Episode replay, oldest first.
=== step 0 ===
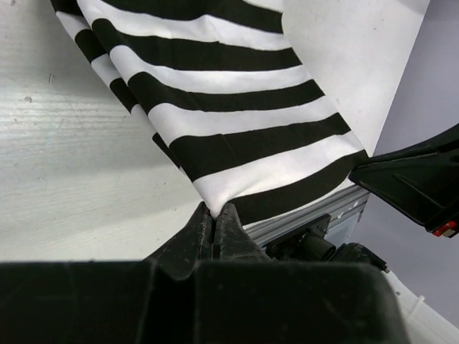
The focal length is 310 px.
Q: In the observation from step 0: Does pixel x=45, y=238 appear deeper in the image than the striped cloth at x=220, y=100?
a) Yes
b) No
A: a) Yes
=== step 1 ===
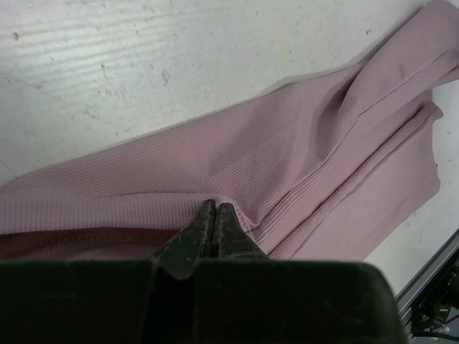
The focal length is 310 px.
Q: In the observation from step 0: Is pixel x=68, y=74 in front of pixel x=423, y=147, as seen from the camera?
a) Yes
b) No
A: a) Yes
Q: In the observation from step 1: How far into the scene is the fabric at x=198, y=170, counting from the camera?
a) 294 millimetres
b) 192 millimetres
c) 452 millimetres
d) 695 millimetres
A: b) 192 millimetres
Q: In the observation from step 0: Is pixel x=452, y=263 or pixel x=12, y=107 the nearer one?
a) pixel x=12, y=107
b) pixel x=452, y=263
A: a) pixel x=12, y=107
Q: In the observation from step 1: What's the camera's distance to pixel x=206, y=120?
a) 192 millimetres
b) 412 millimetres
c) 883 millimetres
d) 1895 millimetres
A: a) 192 millimetres
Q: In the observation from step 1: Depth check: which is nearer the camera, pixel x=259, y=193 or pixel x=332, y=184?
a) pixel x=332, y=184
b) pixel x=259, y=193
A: b) pixel x=259, y=193
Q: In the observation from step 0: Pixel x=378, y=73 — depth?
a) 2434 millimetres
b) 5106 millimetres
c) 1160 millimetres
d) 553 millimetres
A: d) 553 millimetres
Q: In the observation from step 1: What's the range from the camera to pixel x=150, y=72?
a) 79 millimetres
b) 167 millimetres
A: b) 167 millimetres
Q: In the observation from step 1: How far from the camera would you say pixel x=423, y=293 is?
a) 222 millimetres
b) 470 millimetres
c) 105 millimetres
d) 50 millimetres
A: b) 470 millimetres
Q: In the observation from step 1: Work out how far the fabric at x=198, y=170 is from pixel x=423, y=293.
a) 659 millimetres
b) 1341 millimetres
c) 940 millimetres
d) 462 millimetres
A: d) 462 millimetres
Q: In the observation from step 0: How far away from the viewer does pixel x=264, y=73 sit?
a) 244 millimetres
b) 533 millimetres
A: a) 244 millimetres
